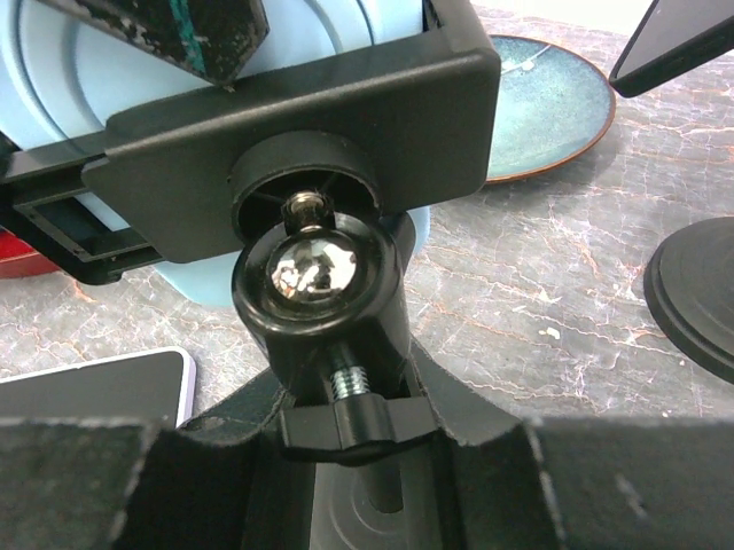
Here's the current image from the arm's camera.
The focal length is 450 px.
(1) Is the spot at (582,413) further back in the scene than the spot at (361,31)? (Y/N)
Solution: Y
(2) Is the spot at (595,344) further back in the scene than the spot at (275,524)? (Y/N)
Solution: Y
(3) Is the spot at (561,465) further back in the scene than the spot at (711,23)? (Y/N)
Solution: N
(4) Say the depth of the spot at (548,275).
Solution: 27.2cm
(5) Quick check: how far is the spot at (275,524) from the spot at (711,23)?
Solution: 20.9cm
